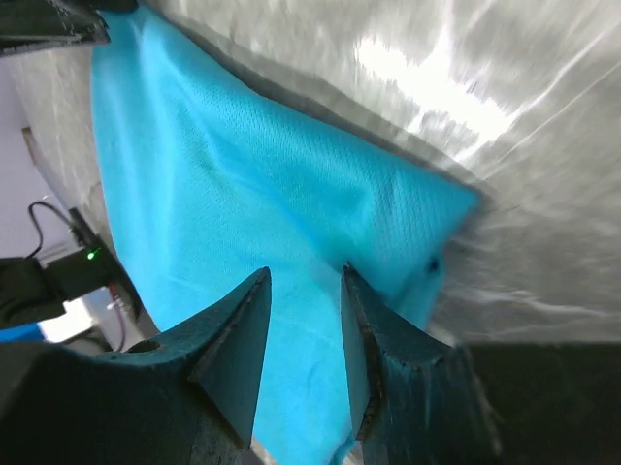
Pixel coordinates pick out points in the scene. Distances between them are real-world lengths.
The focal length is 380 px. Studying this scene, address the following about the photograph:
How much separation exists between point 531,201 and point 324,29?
0.084 meters

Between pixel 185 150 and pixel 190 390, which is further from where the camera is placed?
pixel 185 150

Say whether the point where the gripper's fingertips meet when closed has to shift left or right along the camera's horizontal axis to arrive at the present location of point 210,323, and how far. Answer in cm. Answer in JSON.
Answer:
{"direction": "left", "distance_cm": 2.1}

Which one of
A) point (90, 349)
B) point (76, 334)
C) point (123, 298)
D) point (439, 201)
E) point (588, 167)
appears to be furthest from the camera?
point (76, 334)

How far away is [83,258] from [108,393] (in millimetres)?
567

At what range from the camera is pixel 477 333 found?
129 mm

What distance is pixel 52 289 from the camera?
0.496 metres

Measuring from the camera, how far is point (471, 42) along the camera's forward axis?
0.095 m

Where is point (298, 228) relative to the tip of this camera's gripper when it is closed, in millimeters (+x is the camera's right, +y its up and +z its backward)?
(-3, 19, -8)

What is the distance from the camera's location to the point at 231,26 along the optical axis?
158 mm

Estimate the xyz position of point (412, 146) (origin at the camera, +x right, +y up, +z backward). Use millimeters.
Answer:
(30, 26, -119)

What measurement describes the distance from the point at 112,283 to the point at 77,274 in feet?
0.154

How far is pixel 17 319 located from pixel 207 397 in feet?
1.740

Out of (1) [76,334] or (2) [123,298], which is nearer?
(2) [123,298]

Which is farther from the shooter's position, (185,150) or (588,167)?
(185,150)

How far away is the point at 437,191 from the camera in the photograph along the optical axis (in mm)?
110

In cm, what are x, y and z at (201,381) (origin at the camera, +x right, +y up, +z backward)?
(-2.0, -2.6, -6.6)

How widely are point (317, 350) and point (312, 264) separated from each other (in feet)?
0.150

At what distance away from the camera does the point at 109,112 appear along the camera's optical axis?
0.752 feet

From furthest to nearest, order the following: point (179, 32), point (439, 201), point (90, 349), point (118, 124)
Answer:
point (90, 349) > point (118, 124) > point (179, 32) > point (439, 201)

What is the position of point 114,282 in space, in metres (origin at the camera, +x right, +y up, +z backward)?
(-0.289, -0.074, -0.536)

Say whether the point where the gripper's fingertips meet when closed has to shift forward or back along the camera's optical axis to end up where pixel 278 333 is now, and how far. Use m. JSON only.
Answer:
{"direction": "forward", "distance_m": 0.045}

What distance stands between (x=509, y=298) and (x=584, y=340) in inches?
0.84

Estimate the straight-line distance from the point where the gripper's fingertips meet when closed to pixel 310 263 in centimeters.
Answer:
1.4

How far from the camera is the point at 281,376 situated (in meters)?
0.204

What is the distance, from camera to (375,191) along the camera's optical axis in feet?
0.384

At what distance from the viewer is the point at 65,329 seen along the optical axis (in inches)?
88.31
